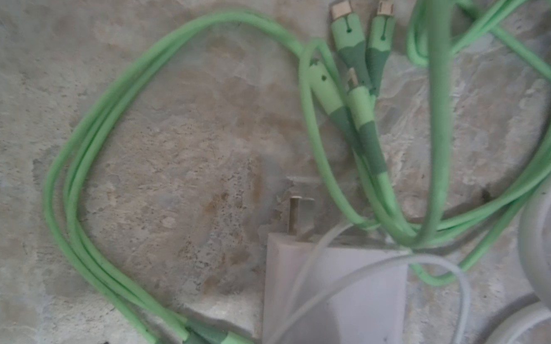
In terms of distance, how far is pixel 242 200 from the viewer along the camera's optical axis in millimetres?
124

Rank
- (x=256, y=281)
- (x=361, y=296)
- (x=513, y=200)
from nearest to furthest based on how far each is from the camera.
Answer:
1. (x=361, y=296)
2. (x=256, y=281)
3. (x=513, y=200)

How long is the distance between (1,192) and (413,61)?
18.1 cm

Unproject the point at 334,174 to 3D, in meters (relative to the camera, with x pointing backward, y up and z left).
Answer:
(-0.134, -0.002, -0.025)

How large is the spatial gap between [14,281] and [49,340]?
2.9 centimetres

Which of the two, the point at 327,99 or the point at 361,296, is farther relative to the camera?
the point at 327,99

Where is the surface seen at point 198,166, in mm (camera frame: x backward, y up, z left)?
(-120, 2, 35)

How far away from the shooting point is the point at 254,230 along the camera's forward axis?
0.125 m

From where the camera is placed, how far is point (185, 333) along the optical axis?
0.113 meters

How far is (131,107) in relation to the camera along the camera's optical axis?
0.374 feet

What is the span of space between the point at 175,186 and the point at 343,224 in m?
0.077

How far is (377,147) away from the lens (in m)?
0.120

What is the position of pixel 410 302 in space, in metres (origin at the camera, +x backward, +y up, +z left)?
(-0.141, -0.058, -0.062)

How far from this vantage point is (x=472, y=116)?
0.491 ft

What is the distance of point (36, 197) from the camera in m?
0.103

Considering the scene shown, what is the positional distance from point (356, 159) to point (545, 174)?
0.085 m

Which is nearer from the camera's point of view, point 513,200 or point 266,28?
point 266,28

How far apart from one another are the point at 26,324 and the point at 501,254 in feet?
0.724

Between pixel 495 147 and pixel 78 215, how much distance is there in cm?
19.2

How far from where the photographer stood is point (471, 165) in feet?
0.489

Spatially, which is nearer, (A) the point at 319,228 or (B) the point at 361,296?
(B) the point at 361,296

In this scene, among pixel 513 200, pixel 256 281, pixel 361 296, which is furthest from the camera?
pixel 513 200

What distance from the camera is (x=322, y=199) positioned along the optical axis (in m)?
0.132
